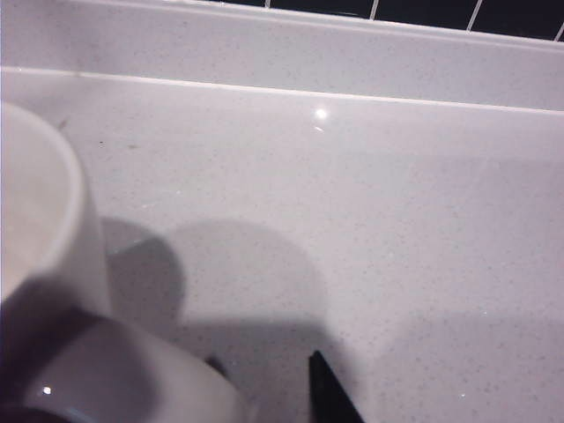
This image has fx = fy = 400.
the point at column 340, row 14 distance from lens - 0.29 m
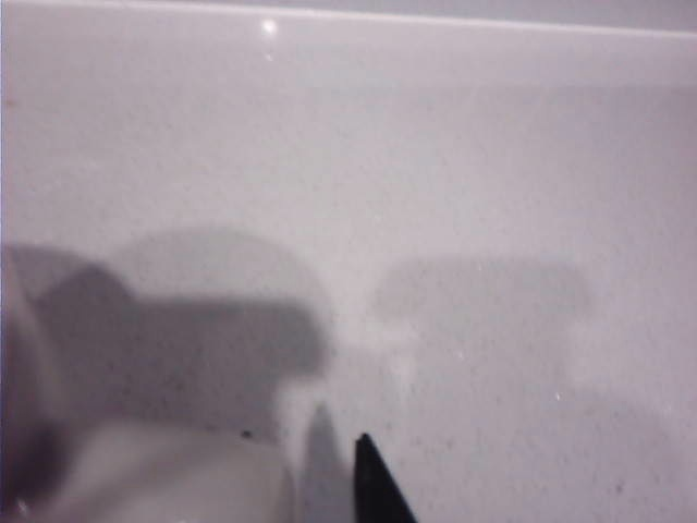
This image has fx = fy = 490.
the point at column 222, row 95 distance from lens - 0.24 m
